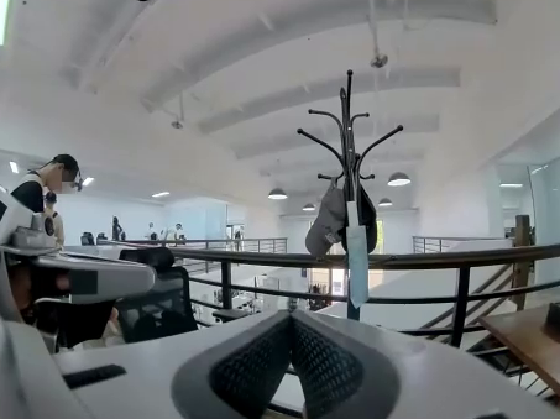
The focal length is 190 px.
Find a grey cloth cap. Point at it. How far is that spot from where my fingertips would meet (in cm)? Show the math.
Where the fingertips would meet: pixel (279, 312), depth ≈ 10.7 cm
Grey cloth cap: pixel (328, 228), depth ≈ 65.5 cm
Forward = object depth − fingertip depth = 65.5 − 10.7 = 54.8 cm
Right of the fingertips ≈ 14.0 cm
Down from the fingertips ≈ -4.3 cm
Total distance = √(forward² + right² + down²) = √(54.8² + 14.0² + (-4.3)²) = 56.7 cm
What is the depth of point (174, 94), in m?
2.709
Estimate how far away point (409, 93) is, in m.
2.770
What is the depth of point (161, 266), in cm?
107.0
